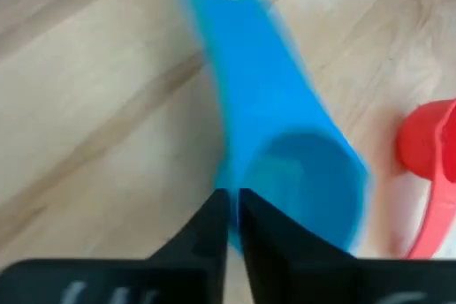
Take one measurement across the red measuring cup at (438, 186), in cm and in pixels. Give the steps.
True size ≈ 9.8 cm
Opposite edges: (438, 101), (438, 247)
Size in pixels = 247 - 101 = 146 px
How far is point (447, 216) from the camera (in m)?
0.187
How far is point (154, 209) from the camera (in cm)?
11.9
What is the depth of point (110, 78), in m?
0.113
